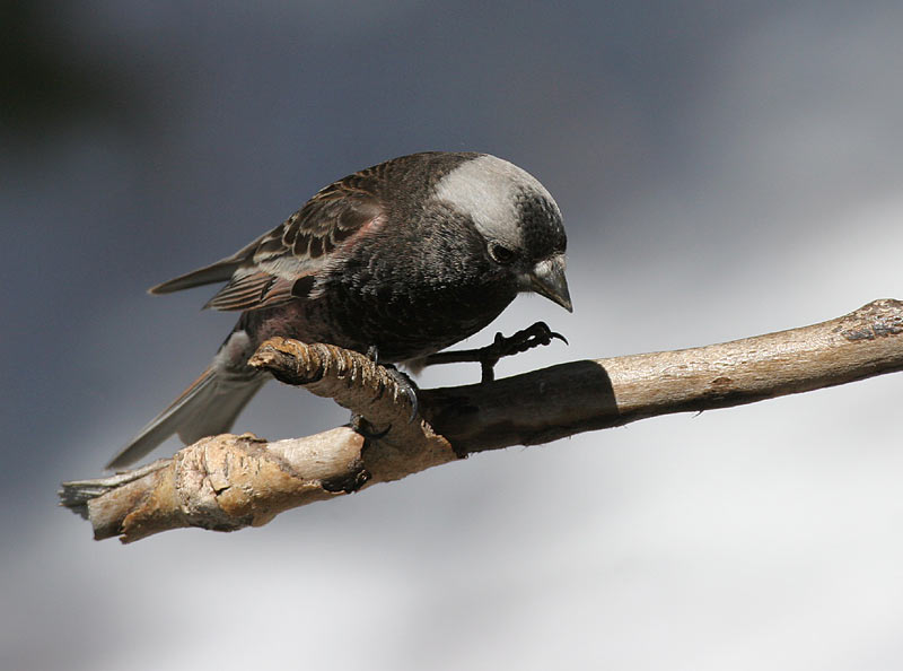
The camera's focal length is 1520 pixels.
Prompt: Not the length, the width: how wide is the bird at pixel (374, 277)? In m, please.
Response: I'd put it at 0.050m.

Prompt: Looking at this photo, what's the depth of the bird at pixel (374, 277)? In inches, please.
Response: That's 15.3in.

